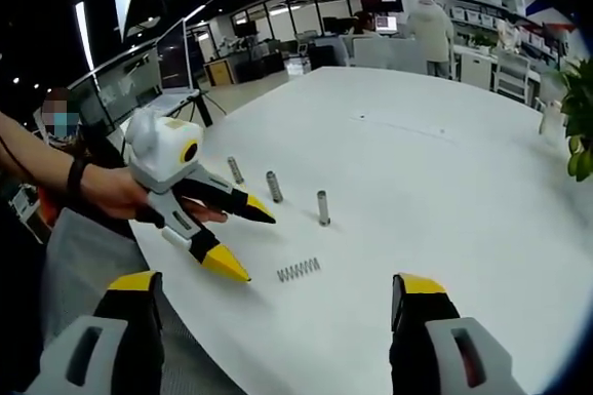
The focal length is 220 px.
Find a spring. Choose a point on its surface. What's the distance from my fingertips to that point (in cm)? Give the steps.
Where the fingertips would meet: pixel (280, 282), depth ≈ 12.5 cm
Spring: pixel (304, 268), depth ≈ 25.7 cm
Forward = object depth - fingertip depth = 25.7 - 12.5 = 13.2 cm
Right of the fingertips ≈ 3.4 cm
Down from the fingertips ≈ 4.5 cm
Distance = √(forward² + right² + down²) = √(13.2² + 3.4² + 4.5²) = 14.4 cm
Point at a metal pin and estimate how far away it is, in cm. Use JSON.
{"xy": [272, 183], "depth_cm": 33.6}
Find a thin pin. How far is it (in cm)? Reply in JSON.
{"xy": [238, 178], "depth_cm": 42.0}
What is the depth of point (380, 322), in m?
0.177
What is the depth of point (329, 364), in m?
0.157
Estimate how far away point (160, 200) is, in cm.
20.1
